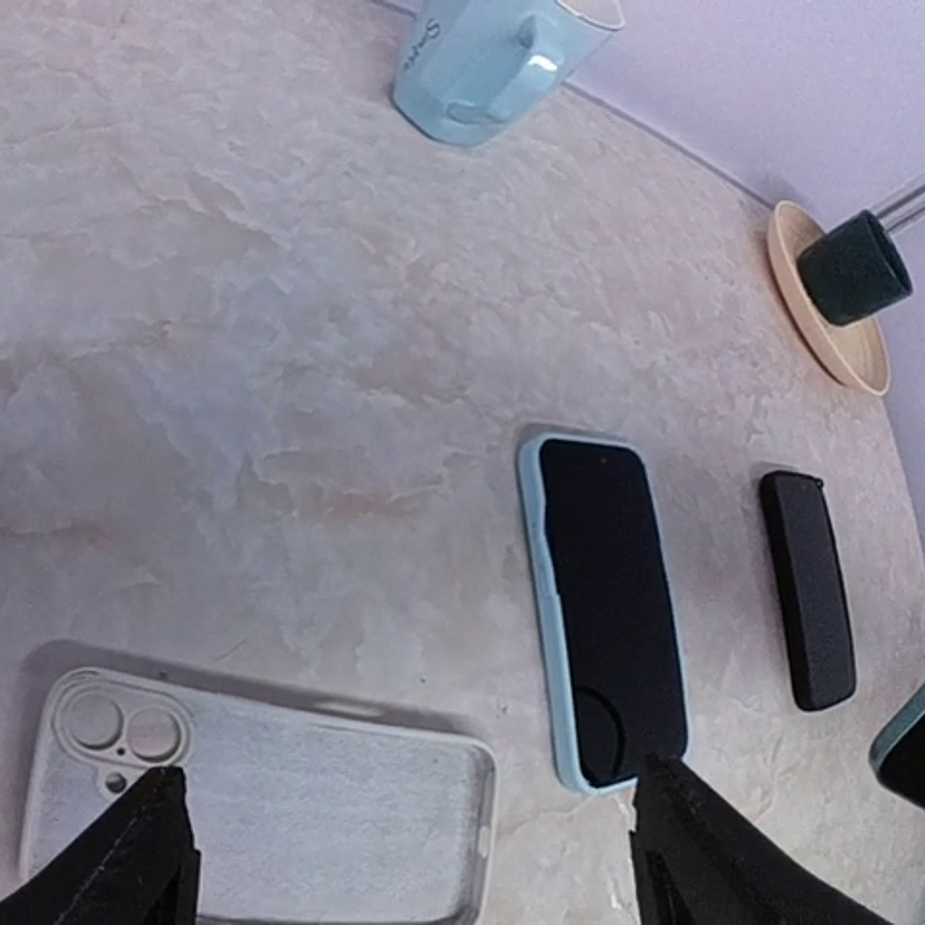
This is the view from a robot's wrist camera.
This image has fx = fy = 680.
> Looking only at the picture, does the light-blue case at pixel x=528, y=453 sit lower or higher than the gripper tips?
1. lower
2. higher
2.
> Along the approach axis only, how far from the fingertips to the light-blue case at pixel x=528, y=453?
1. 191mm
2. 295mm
1.
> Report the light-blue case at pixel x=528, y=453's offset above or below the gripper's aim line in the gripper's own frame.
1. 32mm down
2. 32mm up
1.
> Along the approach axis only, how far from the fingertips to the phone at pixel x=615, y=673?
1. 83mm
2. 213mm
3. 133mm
3.
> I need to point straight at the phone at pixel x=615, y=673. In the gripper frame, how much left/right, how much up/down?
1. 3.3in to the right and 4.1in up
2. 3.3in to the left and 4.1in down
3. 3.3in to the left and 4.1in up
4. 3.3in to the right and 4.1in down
4.
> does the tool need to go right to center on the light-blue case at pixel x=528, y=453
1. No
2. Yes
2.
